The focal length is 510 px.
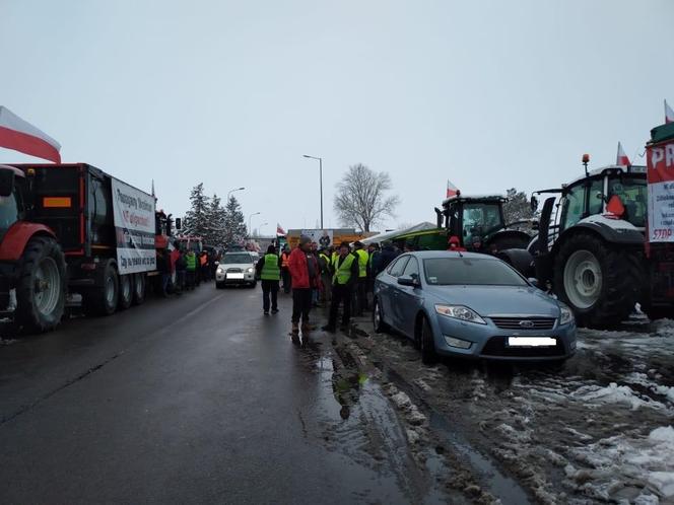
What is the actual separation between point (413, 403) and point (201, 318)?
773cm

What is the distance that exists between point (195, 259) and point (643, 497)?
21.4 meters

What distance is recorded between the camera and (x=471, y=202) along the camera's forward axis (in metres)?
15.7

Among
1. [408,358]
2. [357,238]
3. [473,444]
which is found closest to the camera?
[473,444]

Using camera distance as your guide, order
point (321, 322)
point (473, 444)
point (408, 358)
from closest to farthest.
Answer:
point (473, 444), point (408, 358), point (321, 322)

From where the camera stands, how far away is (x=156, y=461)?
141 inches

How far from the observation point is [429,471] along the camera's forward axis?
11.2ft

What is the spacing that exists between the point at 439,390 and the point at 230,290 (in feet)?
57.9

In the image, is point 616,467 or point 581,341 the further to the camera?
point 581,341

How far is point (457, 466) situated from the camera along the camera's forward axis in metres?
3.45

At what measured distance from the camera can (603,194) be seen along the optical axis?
8.94 meters

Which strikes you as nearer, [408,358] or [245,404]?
[245,404]

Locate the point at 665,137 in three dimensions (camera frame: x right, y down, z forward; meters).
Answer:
(4.20, -1.47, 6.53)

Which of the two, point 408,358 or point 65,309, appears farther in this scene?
point 65,309

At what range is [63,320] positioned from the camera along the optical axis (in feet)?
37.2

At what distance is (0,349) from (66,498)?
5.91 metres

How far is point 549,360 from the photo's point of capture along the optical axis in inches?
225

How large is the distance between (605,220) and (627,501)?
6.43 meters

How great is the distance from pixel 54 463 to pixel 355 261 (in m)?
7.16

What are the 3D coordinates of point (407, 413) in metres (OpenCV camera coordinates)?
(0.63, 1.44, 4.56)

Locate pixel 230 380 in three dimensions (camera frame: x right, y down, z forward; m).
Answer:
(-1.22, 1.47, 5.86)

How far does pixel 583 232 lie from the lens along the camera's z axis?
868cm

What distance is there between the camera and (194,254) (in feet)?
72.4
